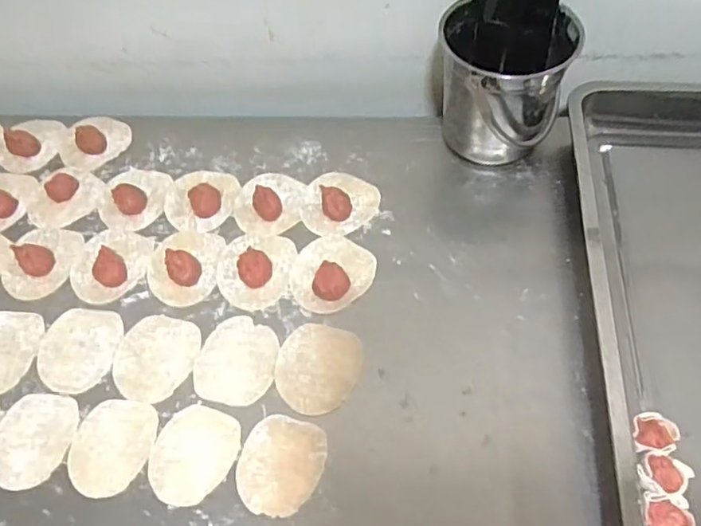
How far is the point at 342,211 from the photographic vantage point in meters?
0.606

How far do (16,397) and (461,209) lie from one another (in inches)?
18.25

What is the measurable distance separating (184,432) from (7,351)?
19.8cm

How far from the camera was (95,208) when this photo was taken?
0.641m

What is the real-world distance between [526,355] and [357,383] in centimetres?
15.4

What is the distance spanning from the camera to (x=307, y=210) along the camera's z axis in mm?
622

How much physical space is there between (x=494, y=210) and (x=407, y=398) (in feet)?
0.736

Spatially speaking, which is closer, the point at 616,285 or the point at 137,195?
the point at 616,285

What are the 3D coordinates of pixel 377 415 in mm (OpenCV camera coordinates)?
(23, 131, 501)

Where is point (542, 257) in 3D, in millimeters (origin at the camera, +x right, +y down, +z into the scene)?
(189, -5, 574)

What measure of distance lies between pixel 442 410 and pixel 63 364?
351mm

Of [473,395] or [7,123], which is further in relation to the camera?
[7,123]

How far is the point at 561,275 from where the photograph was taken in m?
0.559

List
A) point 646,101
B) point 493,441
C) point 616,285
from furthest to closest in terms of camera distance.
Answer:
1. point 646,101
2. point 616,285
3. point 493,441

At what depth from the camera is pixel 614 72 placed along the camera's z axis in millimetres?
660

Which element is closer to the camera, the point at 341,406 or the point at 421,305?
the point at 341,406

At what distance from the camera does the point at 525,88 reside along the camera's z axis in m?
0.570

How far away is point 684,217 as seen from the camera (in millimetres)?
586

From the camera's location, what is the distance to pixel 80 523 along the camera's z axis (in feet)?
1.546

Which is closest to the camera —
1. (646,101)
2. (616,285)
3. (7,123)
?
(616,285)

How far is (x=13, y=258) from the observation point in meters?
0.601

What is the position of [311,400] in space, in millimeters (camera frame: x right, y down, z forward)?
(-34, 120, 509)

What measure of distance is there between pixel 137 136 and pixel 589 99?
0.513 m
